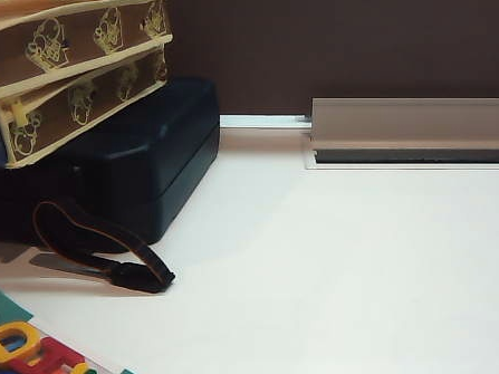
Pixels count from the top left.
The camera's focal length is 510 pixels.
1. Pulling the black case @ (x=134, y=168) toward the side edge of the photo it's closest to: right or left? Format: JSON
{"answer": "left"}
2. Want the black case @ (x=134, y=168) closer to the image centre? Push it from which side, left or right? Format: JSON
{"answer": "left"}
